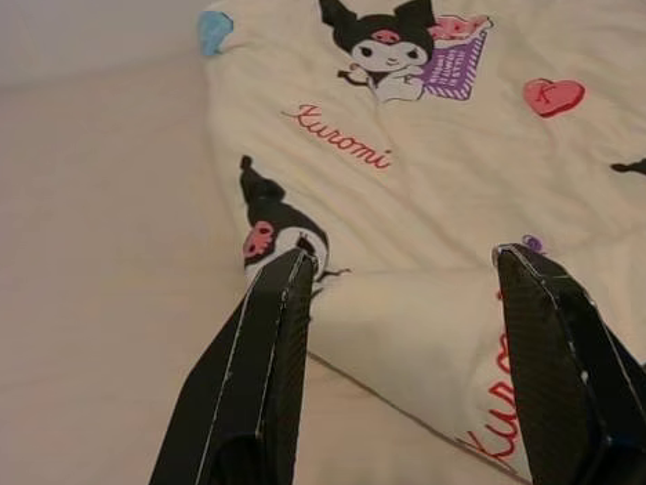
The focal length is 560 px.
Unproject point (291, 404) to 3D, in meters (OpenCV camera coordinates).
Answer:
(-0.005, 0.025, 0.090)

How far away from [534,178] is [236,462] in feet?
2.02

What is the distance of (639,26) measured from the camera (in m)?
0.75

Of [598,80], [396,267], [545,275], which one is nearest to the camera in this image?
[545,275]

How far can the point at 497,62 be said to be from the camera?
76.1 centimetres

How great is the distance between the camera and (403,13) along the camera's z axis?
0.85m

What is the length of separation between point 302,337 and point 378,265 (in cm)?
43.9

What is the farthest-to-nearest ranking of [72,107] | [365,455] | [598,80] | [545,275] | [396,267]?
[72,107], [598,80], [396,267], [365,455], [545,275]

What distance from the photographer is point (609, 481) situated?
6.9 centimetres

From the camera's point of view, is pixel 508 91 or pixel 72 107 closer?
pixel 508 91

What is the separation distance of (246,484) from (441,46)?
31.96 inches

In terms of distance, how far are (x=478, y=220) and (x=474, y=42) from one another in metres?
0.34

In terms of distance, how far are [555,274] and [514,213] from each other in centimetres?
53.5

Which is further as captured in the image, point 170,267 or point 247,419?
point 170,267

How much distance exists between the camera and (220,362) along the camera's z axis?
79 mm

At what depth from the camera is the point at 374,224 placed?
58.4 cm

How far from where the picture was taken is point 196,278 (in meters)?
0.59

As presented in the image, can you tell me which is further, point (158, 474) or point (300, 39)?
point (300, 39)

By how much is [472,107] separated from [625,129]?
187 millimetres

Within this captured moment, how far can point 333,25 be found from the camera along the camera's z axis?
83.6 centimetres

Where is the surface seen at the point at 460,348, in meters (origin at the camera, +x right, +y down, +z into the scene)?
(0.104, 0.081, 0.430)

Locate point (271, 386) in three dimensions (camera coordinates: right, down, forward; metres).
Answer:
(-0.007, 0.019, 0.076)

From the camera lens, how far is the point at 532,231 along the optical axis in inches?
22.72
